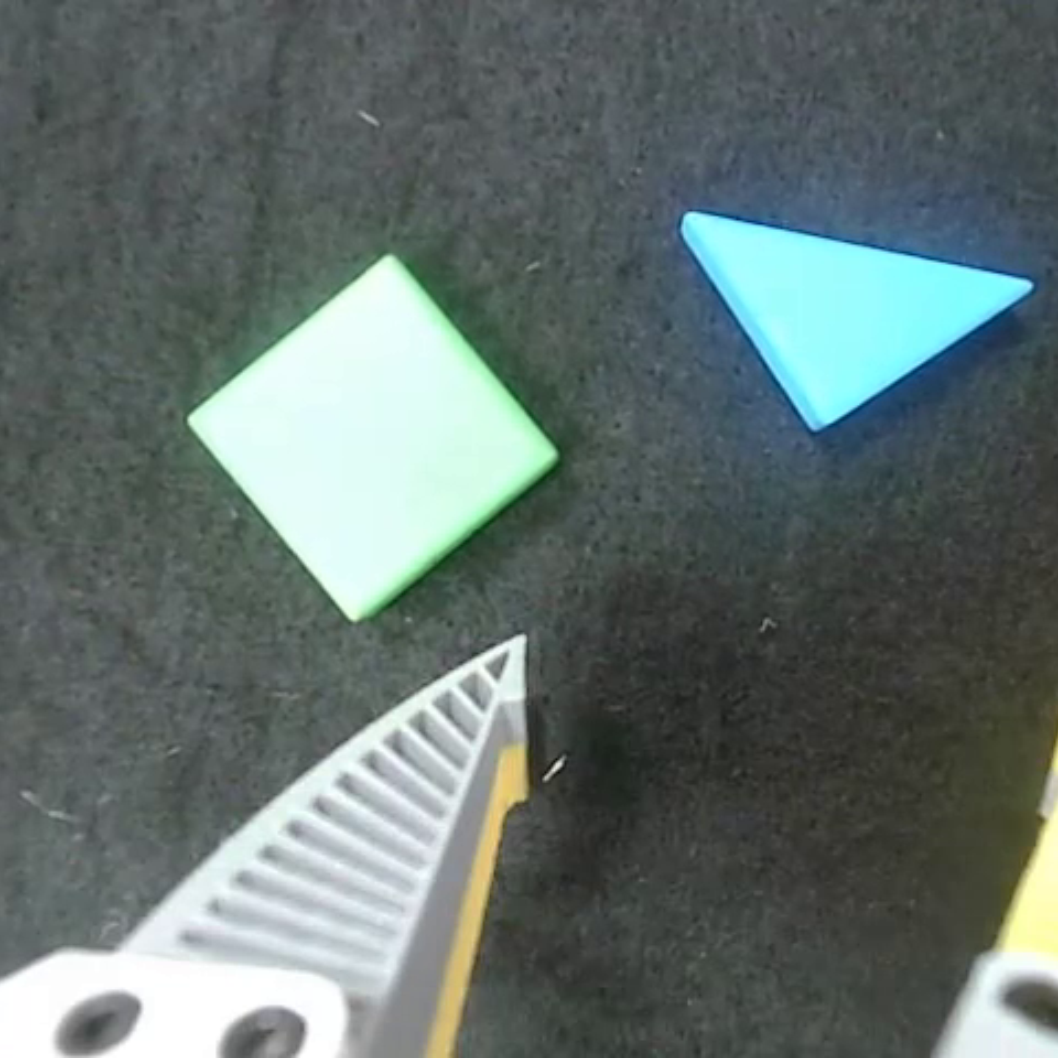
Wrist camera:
Suppose an object were set at the exact midpoint of the light blue triangle and the green square. Would it show up left of the light blue triangle in the image? -> yes
In pixel coordinates, is x of the light blue triangle minus x of the green square negative or positive? -> positive
